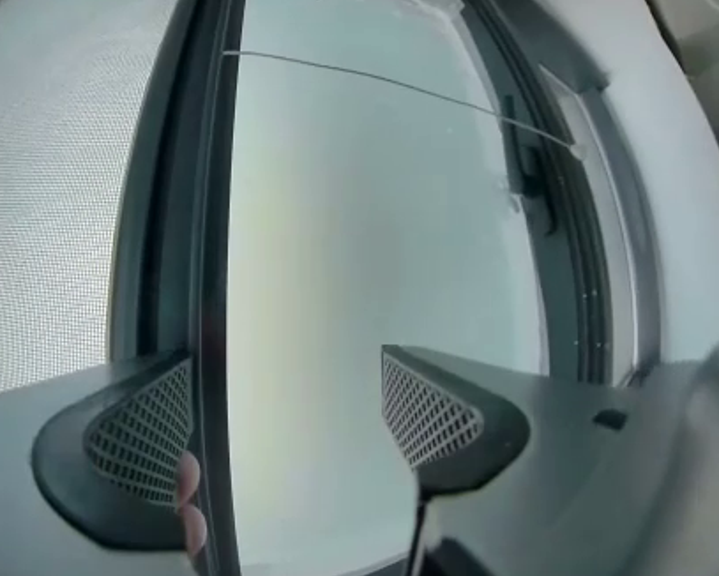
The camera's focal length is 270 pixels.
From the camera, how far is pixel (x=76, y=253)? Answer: 11.5 cm.
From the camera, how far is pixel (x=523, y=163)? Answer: 30.5 cm.
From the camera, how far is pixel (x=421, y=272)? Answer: 24.8 cm.
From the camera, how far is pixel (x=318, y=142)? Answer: 20.6 cm.
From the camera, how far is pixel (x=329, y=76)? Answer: 21.7 cm.
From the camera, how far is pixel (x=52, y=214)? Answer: 10.3 cm.
